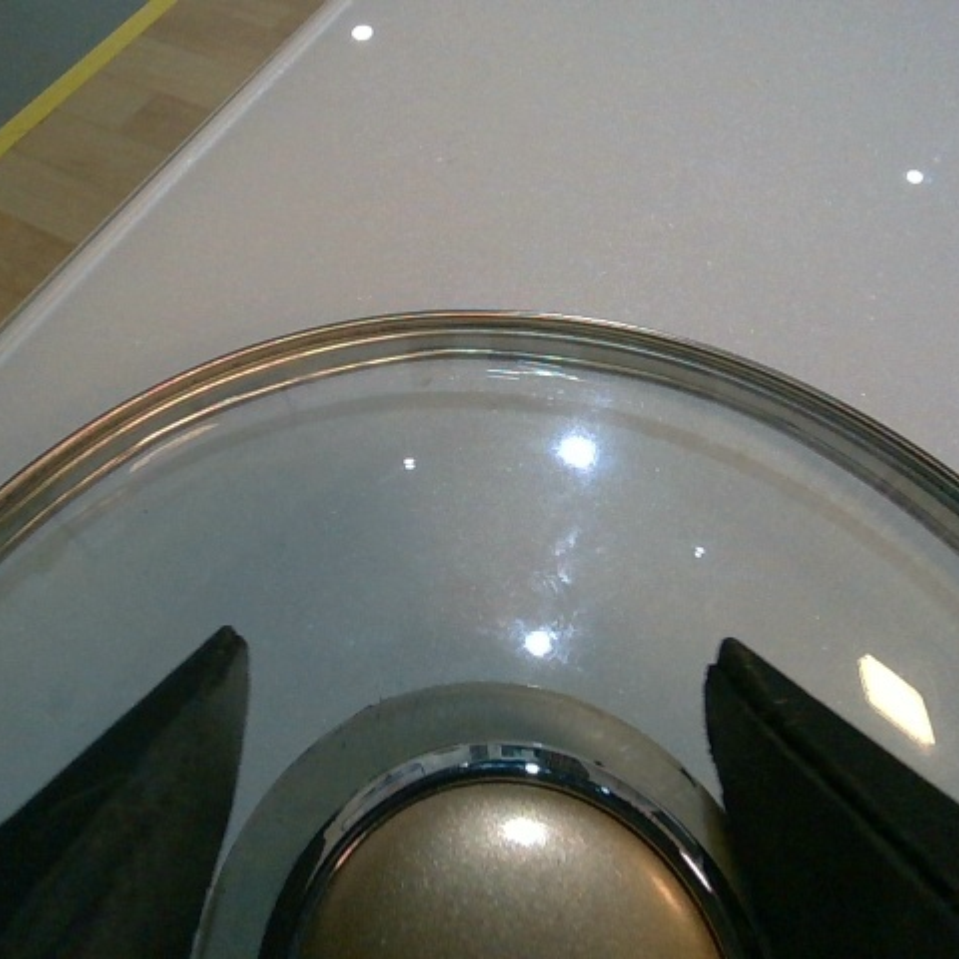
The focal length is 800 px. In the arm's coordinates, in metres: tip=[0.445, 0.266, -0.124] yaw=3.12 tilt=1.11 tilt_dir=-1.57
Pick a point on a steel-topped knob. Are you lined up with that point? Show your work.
Steel-topped knob: at (504, 880)
Spot straight below the gripper: (457, 757)
Gap right in the image ≈ 0.001 m
Gap up in the image ≈ -0.029 m
Image right, in the arm's axes = (cos(yaw), sin(yaw)) = (cos(3.12), sin(3.12)) = (-1.000, 0.022)
Image up, in the arm's axes = (-sin(yaw), cos(yaw)) = (-0.022, -1.000)
Move = gap right × image right + gap up × image up = 0.001 × (-1.000, 0.022) + (-0.029) × (-0.022, -1.000) = (0.000, 0.029) m
New position = tip + move = (0.445, 0.266) + (0.000, 0.029) = (0.445, 0.295) m
Length of the move = √(0.000² + 0.029²) = 0.029 m
Lined up (within 0.02 m)? 0.029 ≥ 0.02, so no
